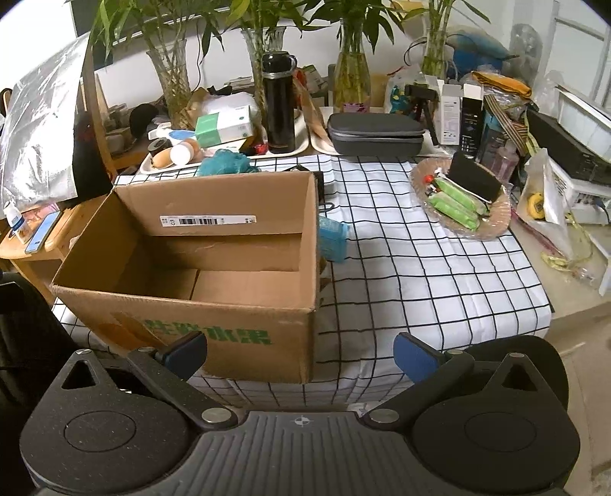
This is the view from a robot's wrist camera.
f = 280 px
Question: Find a small blue packet. Give the pixel, then the depth in millimetres.
Answer: <333, 239>, 438 mm

Question: What is the direct line distance between the point at <216, 119> and the point at <433, 55>? Roughly is fine.
Answer: roughly 619 mm

